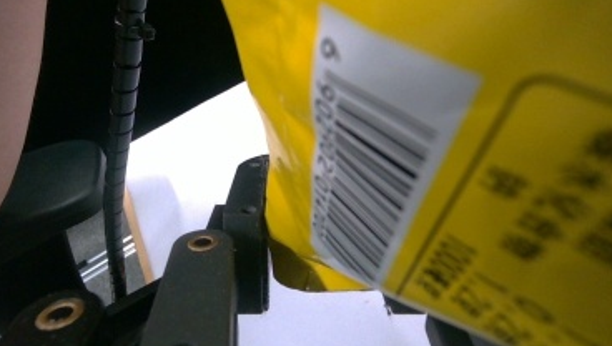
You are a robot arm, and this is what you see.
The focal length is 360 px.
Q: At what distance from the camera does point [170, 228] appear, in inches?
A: 10.9in or so.
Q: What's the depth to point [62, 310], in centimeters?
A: 6.1cm or so.
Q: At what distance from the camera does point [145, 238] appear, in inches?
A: Roughly 10.9in.
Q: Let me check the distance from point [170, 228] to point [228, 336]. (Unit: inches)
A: That's roughly 9.5in.
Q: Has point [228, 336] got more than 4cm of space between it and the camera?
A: Yes
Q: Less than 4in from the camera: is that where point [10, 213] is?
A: No
